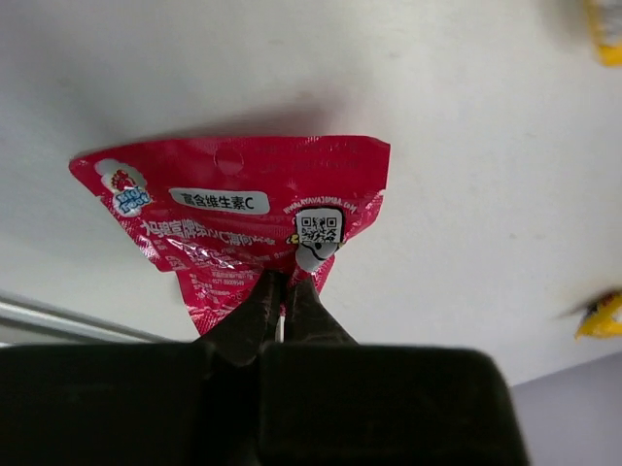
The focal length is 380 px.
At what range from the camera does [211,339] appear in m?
0.08

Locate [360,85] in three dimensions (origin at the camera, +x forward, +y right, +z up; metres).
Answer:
(0.107, 0.016, 0.042)

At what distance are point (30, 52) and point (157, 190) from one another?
45 mm

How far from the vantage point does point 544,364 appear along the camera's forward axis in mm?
574

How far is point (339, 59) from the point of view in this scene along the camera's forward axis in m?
0.10

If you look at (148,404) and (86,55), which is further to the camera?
(86,55)

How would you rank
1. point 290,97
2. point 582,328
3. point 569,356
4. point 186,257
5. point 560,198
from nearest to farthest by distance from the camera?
point 290,97 < point 186,257 < point 560,198 < point 582,328 < point 569,356

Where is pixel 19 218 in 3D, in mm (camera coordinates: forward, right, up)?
(118, -89, 6)

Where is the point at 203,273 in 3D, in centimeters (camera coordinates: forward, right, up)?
(14.5, -3.8, -1.4)

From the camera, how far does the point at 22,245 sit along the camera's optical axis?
0.419 feet

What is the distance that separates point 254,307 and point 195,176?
4.2cm

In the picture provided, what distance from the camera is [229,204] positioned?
11.6cm

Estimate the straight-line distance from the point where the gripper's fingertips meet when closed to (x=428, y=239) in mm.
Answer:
77

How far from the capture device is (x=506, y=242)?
0.21 meters

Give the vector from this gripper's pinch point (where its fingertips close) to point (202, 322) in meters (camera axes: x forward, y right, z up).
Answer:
(0.018, -0.039, -0.021)

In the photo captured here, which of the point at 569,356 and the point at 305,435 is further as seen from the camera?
the point at 569,356

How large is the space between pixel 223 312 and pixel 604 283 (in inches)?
12.40

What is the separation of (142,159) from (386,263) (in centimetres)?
13.0

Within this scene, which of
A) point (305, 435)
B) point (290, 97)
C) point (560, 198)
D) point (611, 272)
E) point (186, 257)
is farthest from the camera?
point (611, 272)

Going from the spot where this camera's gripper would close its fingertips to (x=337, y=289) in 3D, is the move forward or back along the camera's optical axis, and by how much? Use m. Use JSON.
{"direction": "forward", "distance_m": 0.059}

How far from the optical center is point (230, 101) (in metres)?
0.10

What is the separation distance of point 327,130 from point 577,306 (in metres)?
0.35

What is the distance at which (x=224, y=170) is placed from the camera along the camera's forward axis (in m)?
0.11

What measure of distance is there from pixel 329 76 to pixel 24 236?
0.362ft

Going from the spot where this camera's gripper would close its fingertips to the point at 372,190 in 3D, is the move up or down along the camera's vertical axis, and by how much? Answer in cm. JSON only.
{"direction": "up", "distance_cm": 3.0}

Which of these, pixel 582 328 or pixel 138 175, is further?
pixel 582 328

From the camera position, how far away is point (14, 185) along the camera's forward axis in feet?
0.35
